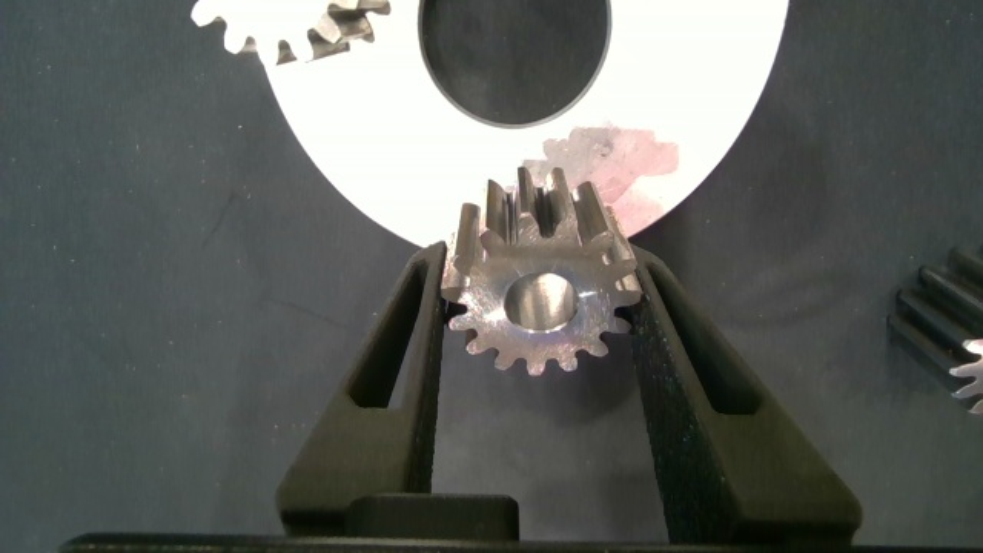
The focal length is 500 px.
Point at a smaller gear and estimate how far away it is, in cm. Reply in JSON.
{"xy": [538, 300], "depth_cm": 11.0}
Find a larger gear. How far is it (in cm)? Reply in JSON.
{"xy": [953, 331], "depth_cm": 15.2}
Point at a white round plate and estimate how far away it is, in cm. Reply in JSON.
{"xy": [354, 139], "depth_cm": 14.6}
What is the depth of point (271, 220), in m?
0.17
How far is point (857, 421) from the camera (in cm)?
19.8
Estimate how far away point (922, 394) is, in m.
0.19
